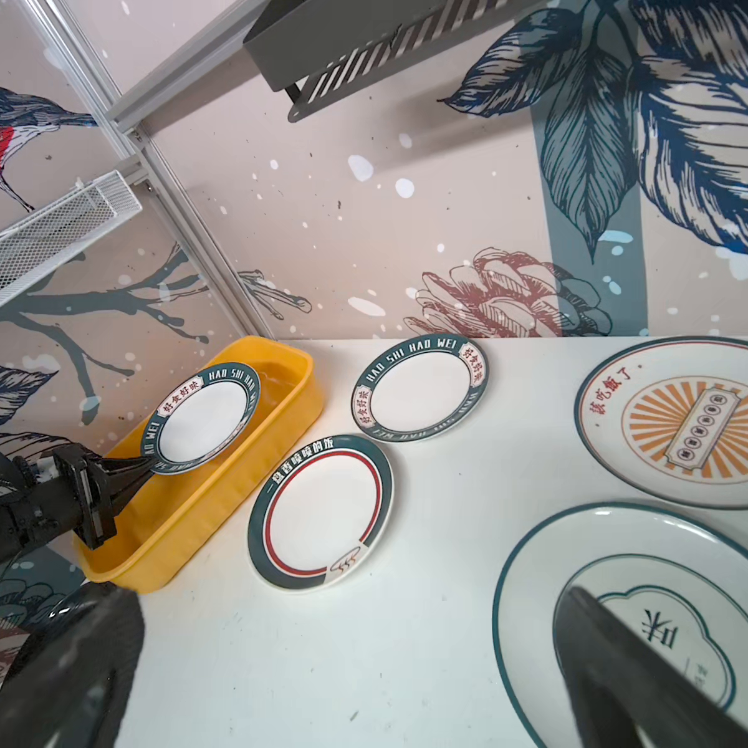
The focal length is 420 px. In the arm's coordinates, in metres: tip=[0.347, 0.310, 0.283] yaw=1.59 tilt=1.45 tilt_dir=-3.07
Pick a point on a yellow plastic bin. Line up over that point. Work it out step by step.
Yellow plastic bin: at (200, 492)
Where the gripper would land: below the picture
Error right in the picture: about -0.267 m
Error up in the picture: about 0.270 m
Picture right, in the arm's axes = (cos(yaw), sin(yaw)) = (cos(1.59), sin(1.59)) = (-0.019, 1.000)
Picture up, in the arm's axes = (-sin(yaw), cos(yaw)) = (-1.000, -0.019)
Move = error right * picture right + error up * picture up = -0.267 * (-0.019, 1.000) + 0.270 * (-1.000, -0.019) = (-0.265, -0.272) m
New position = tip + move = (0.347, 0.310) + (-0.265, -0.272) = (0.082, 0.038) m
Distance to move = sqrt((-0.265)^2 + (-0.272)^2) = 0.380 m
Lined up before the move (within 0.02 m)? 0.380 >= 0.02, so no
